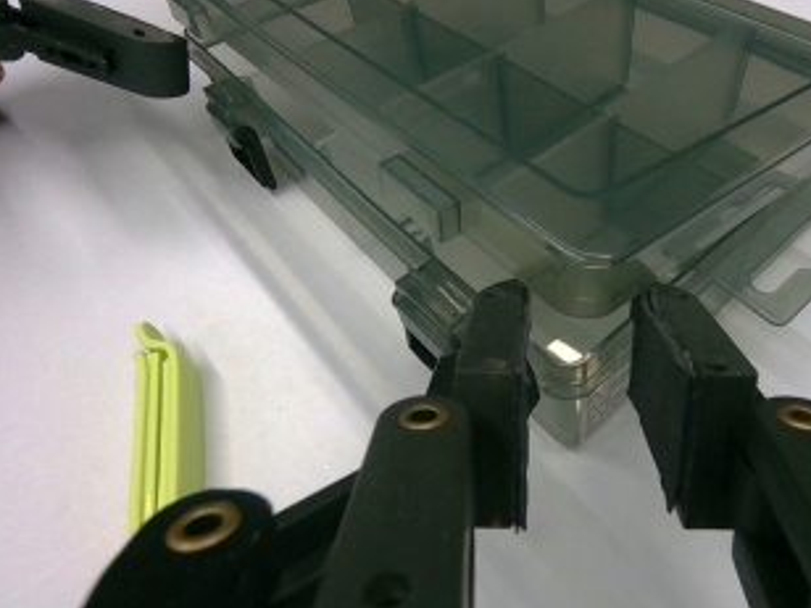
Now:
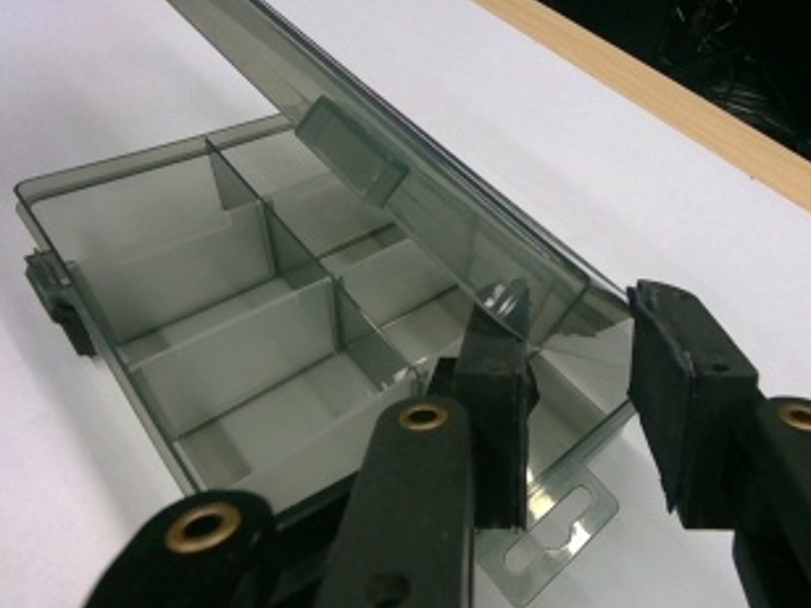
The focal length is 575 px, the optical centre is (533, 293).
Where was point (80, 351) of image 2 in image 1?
[262, 183]
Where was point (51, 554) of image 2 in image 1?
[276, 346]
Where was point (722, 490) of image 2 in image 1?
on the gripper
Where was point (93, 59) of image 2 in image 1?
out of view
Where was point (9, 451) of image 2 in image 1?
[222, 271]
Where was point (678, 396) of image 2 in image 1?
on the gripper
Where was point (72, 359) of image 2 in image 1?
[257, 193]
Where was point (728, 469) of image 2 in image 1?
on the gripper
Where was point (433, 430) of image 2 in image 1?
on the gripper
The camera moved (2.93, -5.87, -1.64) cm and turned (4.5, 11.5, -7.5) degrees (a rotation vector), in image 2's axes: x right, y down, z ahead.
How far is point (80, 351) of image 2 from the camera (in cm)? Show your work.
Same point in image 1: (262, 183)
Lens distortion: small
Corrected for the turn = (262, 183) rotated by (-4.5, -11.5, 7.5) degrees = (127, 173)
Parallax in y = 173 − 351 = -178 px
Pixels from centre = 173 − 293 = -120 px
Depth = (focal length × move down − pixels from centre × move ahead) / parallax = (575 × (-5.87) − (-120) × (-1.64)) / (-178) = (-3375.25 − 196.8) / (-178) = -3572.05 / (-178) = 20.1 cm
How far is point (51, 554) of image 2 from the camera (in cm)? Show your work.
Same point in image 1: (276, 346)
Lens distortion: small
Corrected for the turn = (276, 346) rotated by (-4.5, -11.5, 7.5) degrees = (110, 355)
Parallax in y = 355 − 554 = -199 px
Pixels from centre = 355 − 293 = 62 px
Depth = (focal length × move down − pixels from centre × move ahead) / parallax = (575 × (-5.87) − 62 × (-1.64)) / (-199) = (-3375.25 − (-101.68)) / (-199) = -3273.57 / (-199) = 16.5 cm
